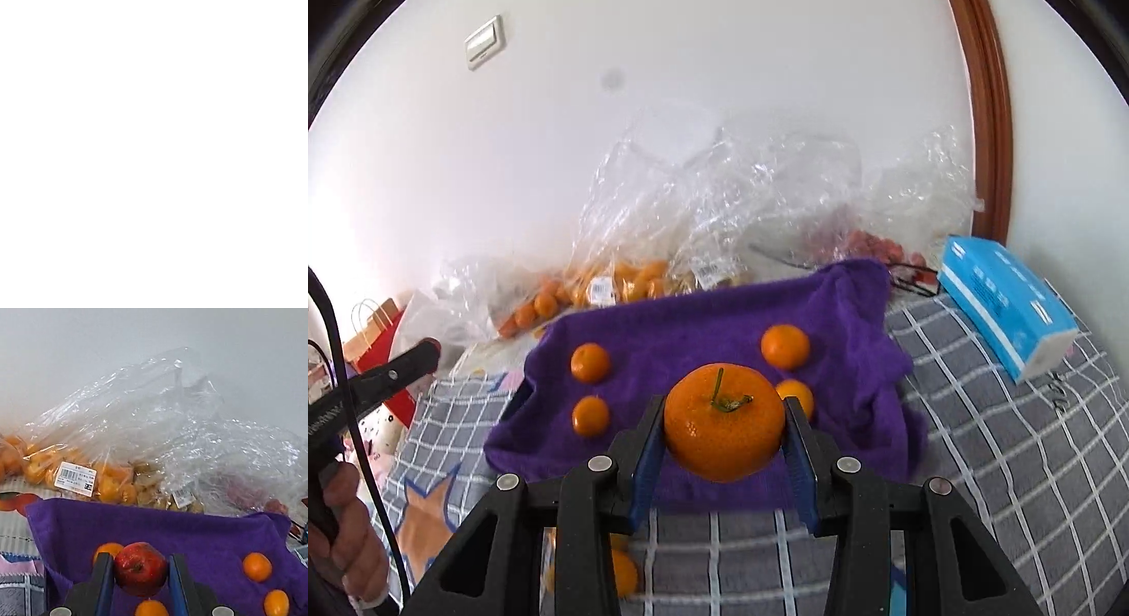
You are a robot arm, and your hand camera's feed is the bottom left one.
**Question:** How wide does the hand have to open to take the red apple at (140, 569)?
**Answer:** 2.3 cm

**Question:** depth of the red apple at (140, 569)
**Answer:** 10.9 cm

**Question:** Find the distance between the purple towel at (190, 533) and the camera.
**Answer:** 37.0 cm

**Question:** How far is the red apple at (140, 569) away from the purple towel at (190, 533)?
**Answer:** 27.1 cm

